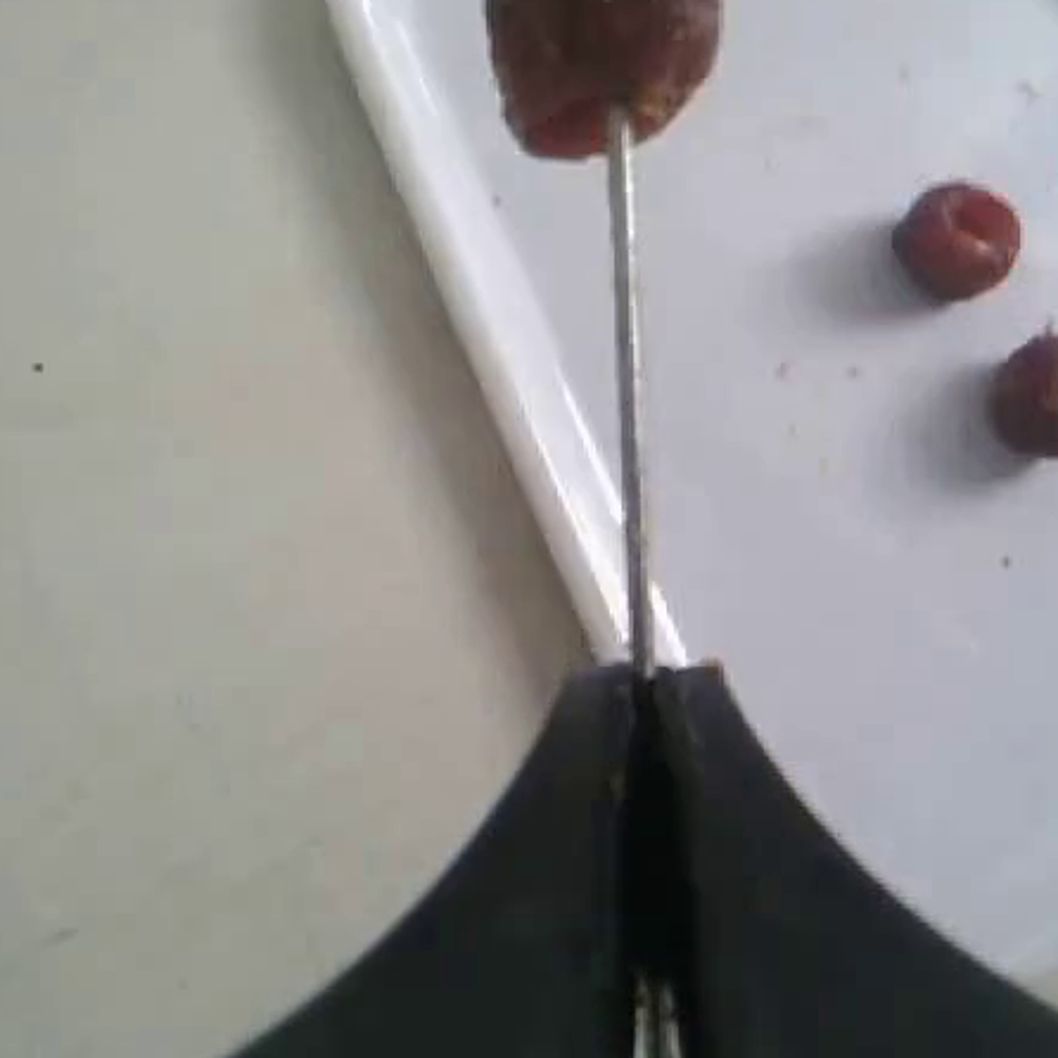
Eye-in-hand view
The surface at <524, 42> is 13.2 centimeters above the table.
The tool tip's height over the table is 10.7 centimeters.
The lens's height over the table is 22.8 centimeters.
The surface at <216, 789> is 0.0 centimeters above the table.
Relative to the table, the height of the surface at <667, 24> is 13.8 centimeters.
